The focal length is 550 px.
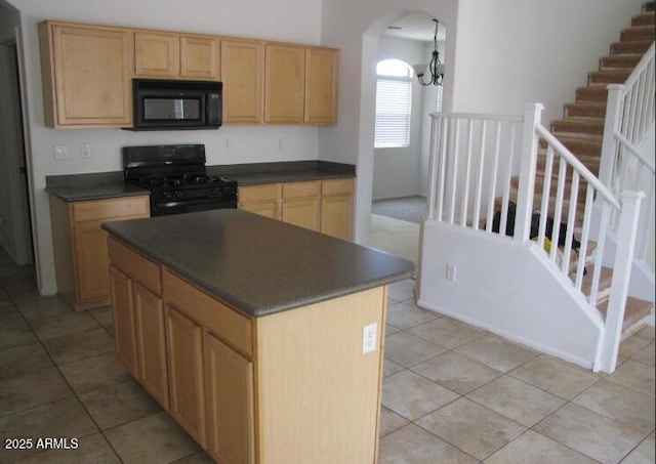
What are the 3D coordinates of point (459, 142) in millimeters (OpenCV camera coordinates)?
(1066, -721, 4480)

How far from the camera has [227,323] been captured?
2.02 metres

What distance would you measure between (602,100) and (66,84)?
5.12 metres

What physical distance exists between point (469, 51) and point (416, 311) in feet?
7.23

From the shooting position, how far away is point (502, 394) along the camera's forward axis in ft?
10.3

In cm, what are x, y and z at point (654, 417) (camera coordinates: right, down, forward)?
(35, 20, 59)

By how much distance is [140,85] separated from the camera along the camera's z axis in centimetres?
438

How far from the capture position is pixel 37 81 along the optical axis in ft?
14.0

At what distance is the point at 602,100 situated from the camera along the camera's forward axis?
5809 millimetres

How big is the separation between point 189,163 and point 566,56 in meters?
3.99

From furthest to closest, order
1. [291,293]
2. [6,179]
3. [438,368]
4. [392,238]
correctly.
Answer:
[392,238] > [6,179] > [438,368] > [291,293]

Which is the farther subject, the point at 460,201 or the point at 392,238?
the point at 392,238

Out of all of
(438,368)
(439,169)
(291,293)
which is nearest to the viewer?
(291,293)

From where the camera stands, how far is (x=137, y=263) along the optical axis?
271cm

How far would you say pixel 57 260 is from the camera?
4.48 m

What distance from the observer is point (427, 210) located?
4391 millimetres

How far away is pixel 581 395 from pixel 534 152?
1526 mm

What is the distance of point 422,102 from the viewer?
9867 millimetres

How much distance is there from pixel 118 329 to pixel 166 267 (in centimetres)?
96

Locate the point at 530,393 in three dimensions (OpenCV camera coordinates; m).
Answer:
(1.16, 0.93, 3.17)

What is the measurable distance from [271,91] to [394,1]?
1401mm

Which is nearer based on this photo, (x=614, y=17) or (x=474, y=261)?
(x=474, y=261)
